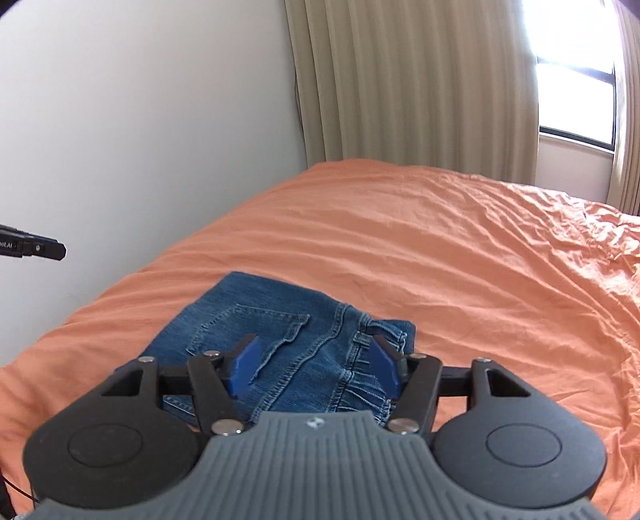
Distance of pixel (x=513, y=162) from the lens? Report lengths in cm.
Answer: It's roughly 126.1 centimetres from the lens.
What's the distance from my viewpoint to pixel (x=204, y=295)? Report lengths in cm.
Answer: I'd estimate 48.0 centimetres.
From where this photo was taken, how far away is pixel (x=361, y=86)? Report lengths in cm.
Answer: Maybe 151.5 centimetres.
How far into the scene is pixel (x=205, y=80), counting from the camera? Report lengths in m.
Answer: Roughly 1.162 metres from the viewpoint.
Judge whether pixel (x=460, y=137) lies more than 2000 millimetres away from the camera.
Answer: No
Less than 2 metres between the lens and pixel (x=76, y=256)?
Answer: Yes
